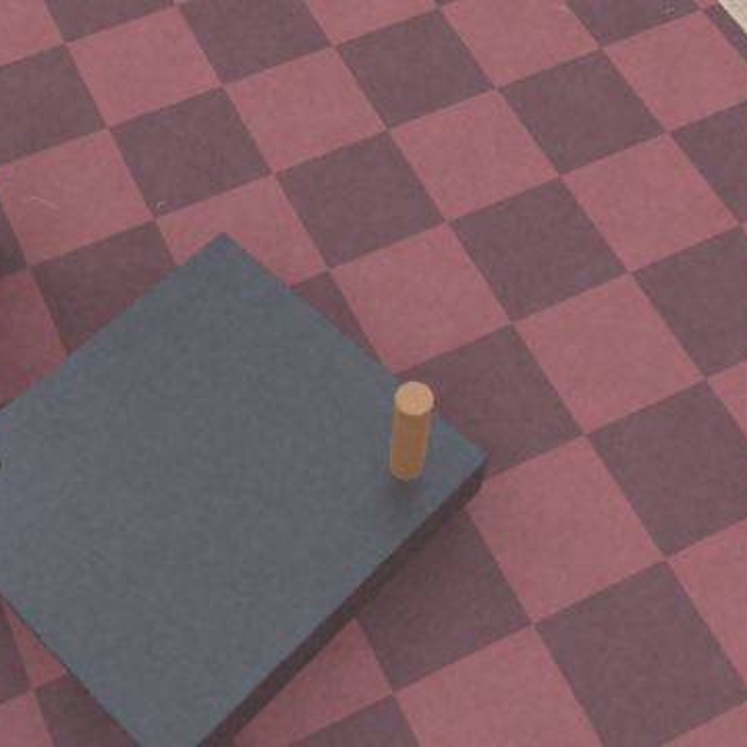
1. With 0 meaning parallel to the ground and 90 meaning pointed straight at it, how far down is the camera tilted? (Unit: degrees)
approximately 61 deg
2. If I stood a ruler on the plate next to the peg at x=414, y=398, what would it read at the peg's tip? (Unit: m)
approximately 0.050 meters
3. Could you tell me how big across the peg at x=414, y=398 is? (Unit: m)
approximately 0.012 meters
